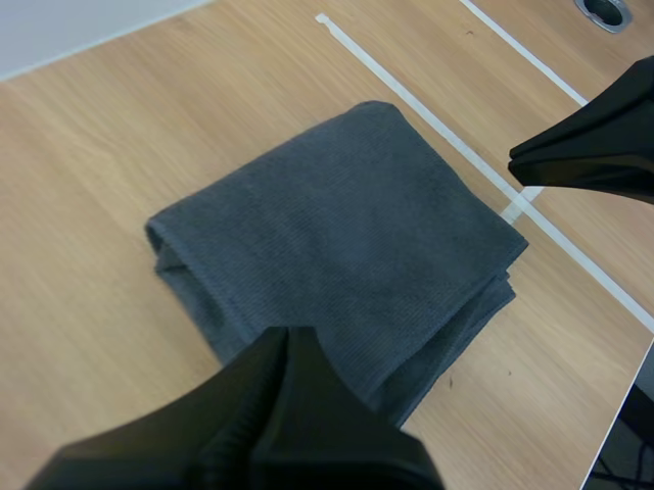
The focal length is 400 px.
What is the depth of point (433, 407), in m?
0.263
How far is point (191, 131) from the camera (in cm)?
33.3
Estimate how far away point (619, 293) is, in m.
0.316
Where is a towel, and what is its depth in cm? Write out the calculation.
Pixel: (337, 226)
Edge pixels: (242, 168), (443, 372)
Size in the image = √((443 - 242)² + (372 - 168)²) = 286 px
Actual size ≈ 18.7 cm
Depth = focal length · actual size / size in the image = 400 · 18.7 / 286 = 26.2 cm
